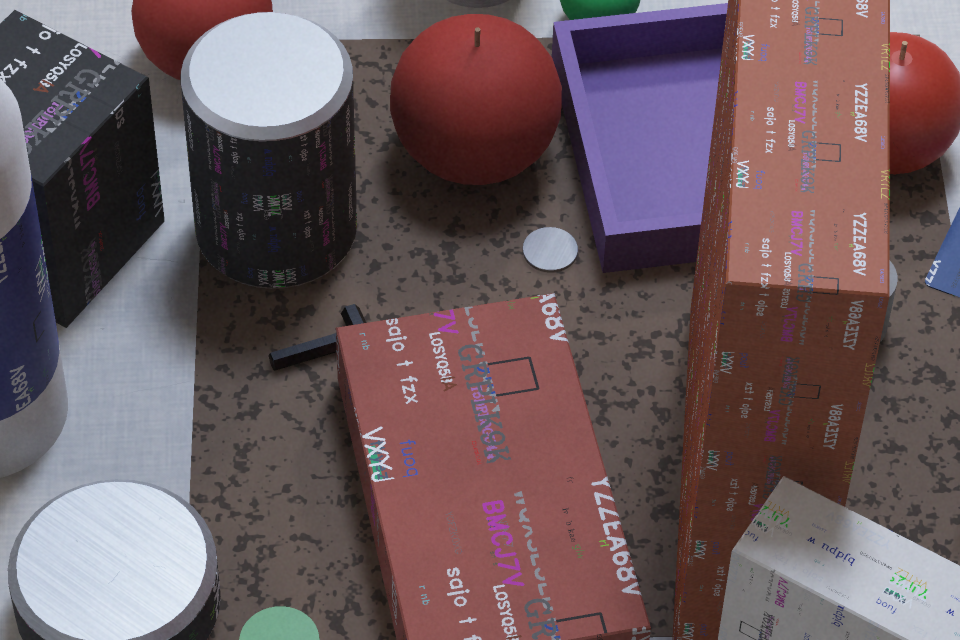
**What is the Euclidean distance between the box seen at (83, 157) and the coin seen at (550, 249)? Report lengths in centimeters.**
22 centimetres

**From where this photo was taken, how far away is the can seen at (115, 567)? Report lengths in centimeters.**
117 centimetres

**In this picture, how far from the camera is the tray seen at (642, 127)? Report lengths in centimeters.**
136 centimetres

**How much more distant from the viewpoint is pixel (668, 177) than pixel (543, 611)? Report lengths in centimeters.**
19 centimetres

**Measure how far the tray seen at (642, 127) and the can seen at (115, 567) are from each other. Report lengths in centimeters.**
35 centimetres

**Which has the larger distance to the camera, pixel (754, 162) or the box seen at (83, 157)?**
the box seen at (83, 157)

